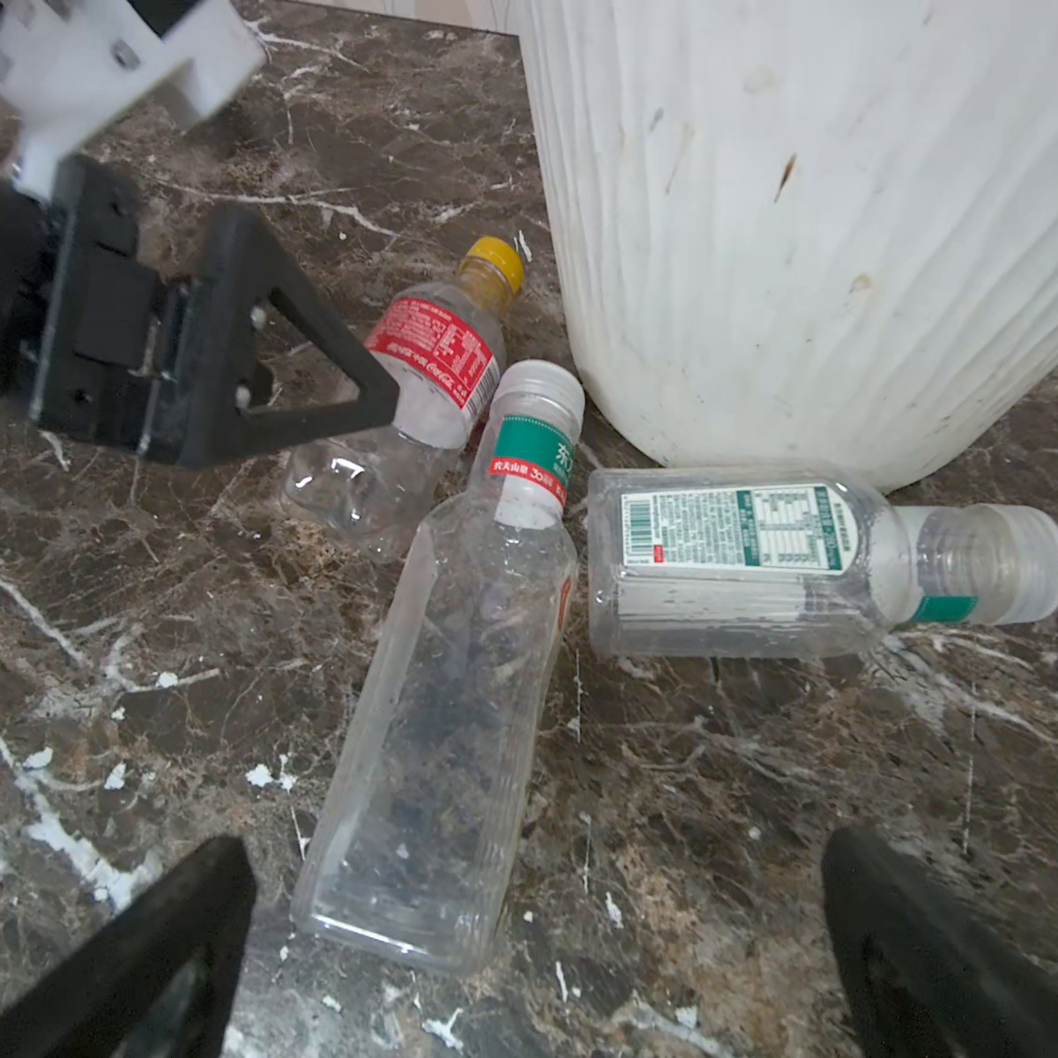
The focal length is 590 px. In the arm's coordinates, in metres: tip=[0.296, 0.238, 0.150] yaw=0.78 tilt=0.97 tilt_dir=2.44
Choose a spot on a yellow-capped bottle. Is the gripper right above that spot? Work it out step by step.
Yellow-capped bottle: pixel (365, 479)
Spot straight below the gripper: (579, 864)
Offset right in the image ≈ -0.080 m
Offset up in the image ≈ 0.130 m
Image right, in the arm's axes = (cos(yaw), sin(yaw)) = (cos(0.78), sin(0.78)) = (0.711, 0.703)
Image up, in the arm's axes = (-sin(yaw), cos(yaw)) = (-0.703, 0.711)
Move = offset right × image right + offset up × image up = -0.080 × (0.711, 0.703) + 0.130 × (-0.703, 0.711) = (-0.148, 0.036) m
New position = tip + move = (0.296, 0.238) + (-0.148, 0.036) = (0.148, 0.274) m
Distance to move = √((-0.148)² + 0.036²) = 0.152 m
Lined up (within 0.02 m)? 0.152 ≥ 0.02, so no
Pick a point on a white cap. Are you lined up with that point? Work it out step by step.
White cap: pixel (1041, 545)
Spot straight below the gripper: (579, 864)
Offset right in the image ≈ 0.161 m
Offset up in the image ≈ 0.087 m
Image right, in the arm's axes = (cos(yaw), sin(yaw)) = (cos(0.78), sin(0.78)) = (0.711, 0.703)
Image up, in the arm's axes = (-sin(yaw), cos(yaw)) = (-0.703, 0.711)
Move = offset right × image right + offset up × image up = 0.161 × (0.711, 0.703) + 0.087 × (-0.703, 0.711) = (0.053, 0.175) m
New position = tip + move = (0.296, 0.238) + (0.053, 0.175) = (0.349, 0.413) m
Distance to move = √(0.053² + 0.175²) = 0.183 m
Lined up (within 0.02 m)? 0.183 ≥ 0.02, so no
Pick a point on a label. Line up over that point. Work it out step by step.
Label: pixel (788, 526)
Spot straight below the gripper: (579, 864)
Offset right in the image ≈ 0.076 m
Offset up in the image ≈ 0.092 m
Image right, in the arm's axes = (cos(yaw), sin(yaw)) = (cos(0.78), sin(0.78)) = (0.711, 0.703)
Image up, in the arm's axes = (-sin(yaw), cos(yaw)) = (-0.703, 0.711)
Move = offset right × image right + offset up × image up = 0.076 × (0.711, 0.703) + 0.092 × (-0.703, 0.711) = (-0.011, 0.119) m
New position = tip + move = (0.296, 0.238) + (-0.011, 0.119) = (0.285, 0.357) m
Distance to move = √((-0.011)² + 0.119²) = 0.120 m
Lined up before the move (within 0.02 m)? 0.120 ≥ 0.02, so no
